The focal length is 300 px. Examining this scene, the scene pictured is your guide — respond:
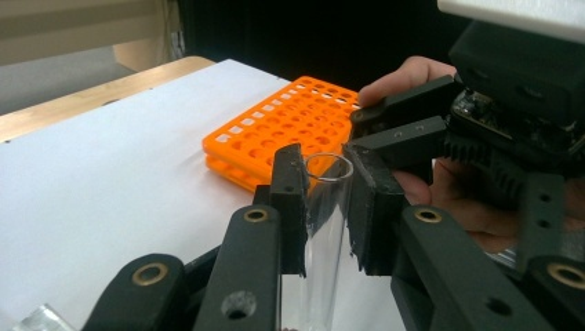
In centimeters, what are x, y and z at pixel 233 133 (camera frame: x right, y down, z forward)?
(-6.5, -3.6, 33.6)

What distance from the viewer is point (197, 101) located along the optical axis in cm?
47.6

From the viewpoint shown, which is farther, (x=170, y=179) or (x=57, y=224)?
(x=170, y=179)

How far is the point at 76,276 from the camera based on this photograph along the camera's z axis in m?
0.239

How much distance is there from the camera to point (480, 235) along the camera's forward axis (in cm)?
17.0

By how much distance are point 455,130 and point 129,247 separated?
0.885ft

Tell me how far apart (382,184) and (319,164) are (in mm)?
28

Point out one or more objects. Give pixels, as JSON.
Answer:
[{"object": "clear glass tube", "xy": [323, 228]}]

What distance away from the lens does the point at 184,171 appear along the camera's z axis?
0.348 m

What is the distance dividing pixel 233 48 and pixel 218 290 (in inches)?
59.04

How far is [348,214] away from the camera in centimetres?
9.8

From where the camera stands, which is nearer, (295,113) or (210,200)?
(210,200)

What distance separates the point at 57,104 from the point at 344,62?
88.9 cm

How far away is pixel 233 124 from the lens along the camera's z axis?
34.9 centimetres

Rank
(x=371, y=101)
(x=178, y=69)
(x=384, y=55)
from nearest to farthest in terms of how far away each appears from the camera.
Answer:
(x=371, y=101), (x=178, y=69), (x=384, y=55)

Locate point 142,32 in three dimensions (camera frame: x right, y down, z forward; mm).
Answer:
(-814, -726, 1620)

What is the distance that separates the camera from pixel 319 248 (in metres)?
0.097

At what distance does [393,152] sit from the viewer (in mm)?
140
